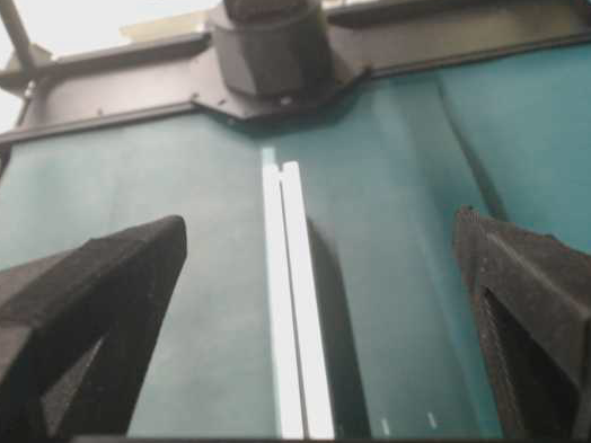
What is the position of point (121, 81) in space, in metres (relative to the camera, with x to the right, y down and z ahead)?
(-0.211, -0.170, 0.887)

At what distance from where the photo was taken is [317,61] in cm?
77.5

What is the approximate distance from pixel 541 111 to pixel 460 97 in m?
0.081

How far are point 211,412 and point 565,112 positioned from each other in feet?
1.440

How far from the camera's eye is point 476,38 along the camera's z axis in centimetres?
82.8

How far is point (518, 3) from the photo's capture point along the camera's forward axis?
2.882 ft

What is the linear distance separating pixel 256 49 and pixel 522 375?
0.654 m

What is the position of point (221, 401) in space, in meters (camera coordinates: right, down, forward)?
(-0.049, 0.120, 0.486)

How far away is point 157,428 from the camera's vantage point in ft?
1.566

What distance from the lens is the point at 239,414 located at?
47.6cm

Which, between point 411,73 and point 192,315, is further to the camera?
point 411,73

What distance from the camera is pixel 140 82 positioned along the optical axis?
0.879m

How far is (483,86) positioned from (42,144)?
0.467 m

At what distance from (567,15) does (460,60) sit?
164 millimetres

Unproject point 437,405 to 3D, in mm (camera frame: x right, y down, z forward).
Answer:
(88, 115, 458)

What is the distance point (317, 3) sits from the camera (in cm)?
76.0

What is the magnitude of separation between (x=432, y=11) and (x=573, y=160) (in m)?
0.335

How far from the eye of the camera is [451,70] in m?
0.775

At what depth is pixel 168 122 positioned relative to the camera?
78.0 cm
